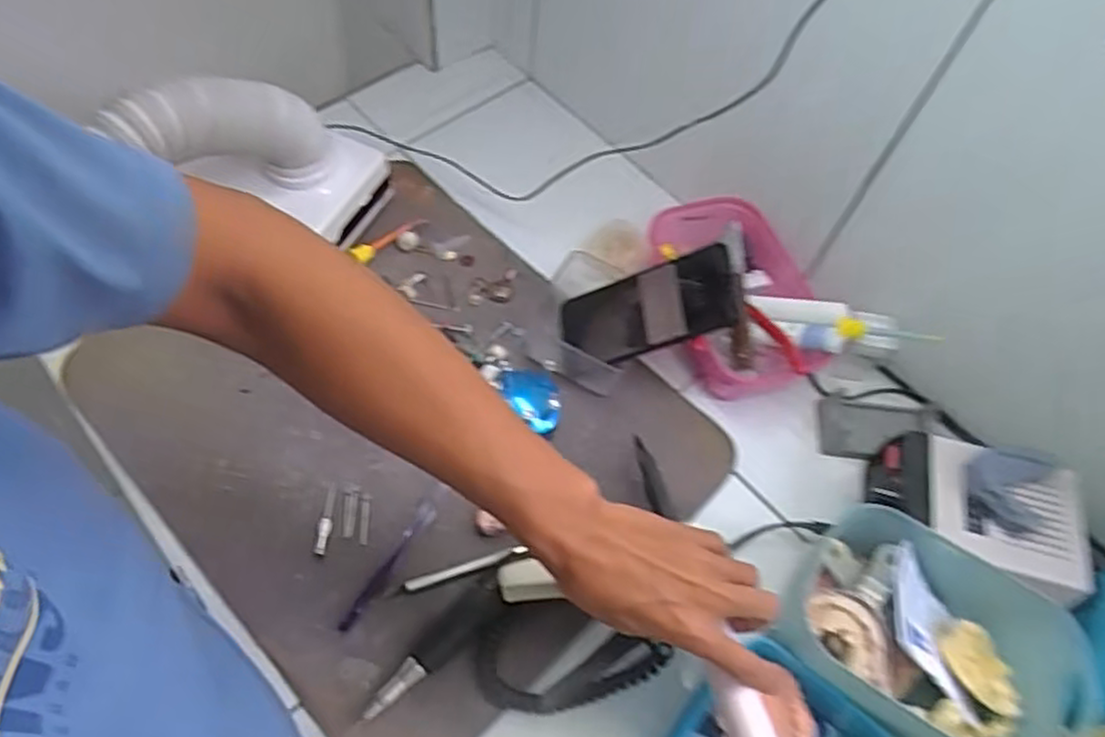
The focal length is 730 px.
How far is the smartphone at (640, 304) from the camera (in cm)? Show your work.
Edges: (565, 342), (739, 278)
Real span across the line of sight ≈ 16.0 cm
Apparent span = √((739 - 565)² + (342 - 278)²) = 185 px
Depth = focal length · real span / apparent span = 730 · 16.0 / 185 = 63.1 cm
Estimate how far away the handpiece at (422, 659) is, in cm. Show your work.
Edges: (496, 585), (360, 722)
Real span across the line of sight ≈ 14.1 cm
Apparent span = √((496 - 360)² + (722 - 585)²) = 193 px
Depth = focal length · real span / apparent span = 730 · 14.1 / 193 = 53.3 cm
